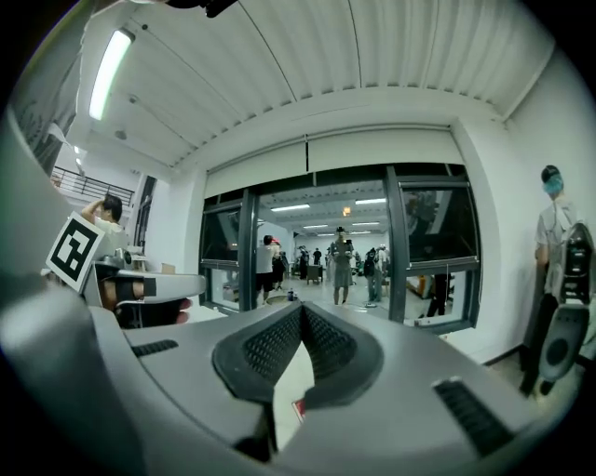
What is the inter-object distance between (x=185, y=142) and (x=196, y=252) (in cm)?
172.0

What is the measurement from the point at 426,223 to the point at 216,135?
2.764m

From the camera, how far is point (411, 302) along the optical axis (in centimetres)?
265.9

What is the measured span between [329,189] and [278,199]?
154.6 cm

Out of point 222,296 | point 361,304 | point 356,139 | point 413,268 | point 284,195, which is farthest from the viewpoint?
point 284,195

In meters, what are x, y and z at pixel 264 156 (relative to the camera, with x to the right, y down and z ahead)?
(-0.476, -0.983, 1.603)

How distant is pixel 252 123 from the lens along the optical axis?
4.575ft

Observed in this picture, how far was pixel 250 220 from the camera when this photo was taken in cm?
169.7

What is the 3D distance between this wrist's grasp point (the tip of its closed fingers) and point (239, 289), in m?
1.701

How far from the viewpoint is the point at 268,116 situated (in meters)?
1.326

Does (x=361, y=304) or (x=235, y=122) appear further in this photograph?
(x=361, y=304)

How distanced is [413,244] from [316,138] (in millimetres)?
1471

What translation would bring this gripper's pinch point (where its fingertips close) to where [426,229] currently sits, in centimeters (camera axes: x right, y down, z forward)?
(113.5, -9.9, 92.7)

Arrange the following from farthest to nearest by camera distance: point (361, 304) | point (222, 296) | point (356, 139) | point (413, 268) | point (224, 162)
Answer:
point (361, 304) → point (222, 296) → point (224, 162) → point (356, 139) → point (413, 268)

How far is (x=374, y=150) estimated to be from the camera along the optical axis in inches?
46.03

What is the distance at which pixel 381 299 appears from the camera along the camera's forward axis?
315.1 cm

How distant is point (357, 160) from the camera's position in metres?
1.216

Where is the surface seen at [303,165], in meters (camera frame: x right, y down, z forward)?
(0.006, -0.746, 1.412)

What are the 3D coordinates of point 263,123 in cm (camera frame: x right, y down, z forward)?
(-46.3, -130.4, 135.3)

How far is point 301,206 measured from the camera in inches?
150.53

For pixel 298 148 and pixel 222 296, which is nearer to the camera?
pixel 298 148

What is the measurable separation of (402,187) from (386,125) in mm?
703

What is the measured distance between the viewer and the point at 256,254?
177.6 cm

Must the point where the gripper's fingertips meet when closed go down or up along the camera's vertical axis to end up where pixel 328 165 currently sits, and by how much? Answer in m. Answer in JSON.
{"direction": "up", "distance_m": 0.738}

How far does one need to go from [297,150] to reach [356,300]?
11.592 feet

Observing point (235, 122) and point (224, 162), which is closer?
point (235, 122)

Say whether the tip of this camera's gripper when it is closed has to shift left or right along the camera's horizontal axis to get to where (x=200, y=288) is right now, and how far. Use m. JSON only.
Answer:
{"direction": "left", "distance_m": 0.092}
